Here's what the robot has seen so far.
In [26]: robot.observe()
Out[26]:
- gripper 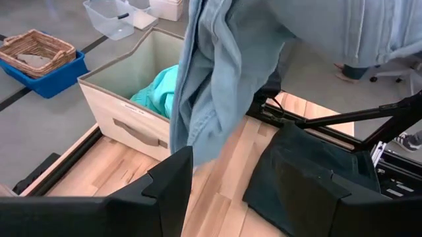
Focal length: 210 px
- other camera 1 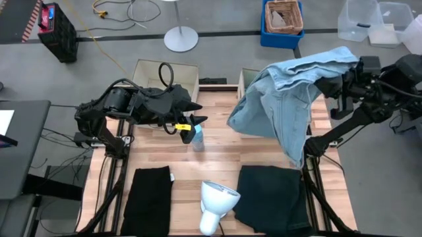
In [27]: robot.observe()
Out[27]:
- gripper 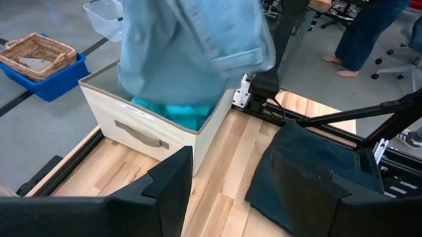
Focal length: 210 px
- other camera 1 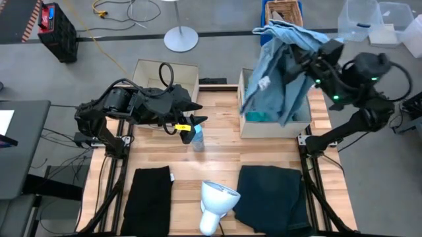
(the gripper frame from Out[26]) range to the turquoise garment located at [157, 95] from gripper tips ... 39.2 cm
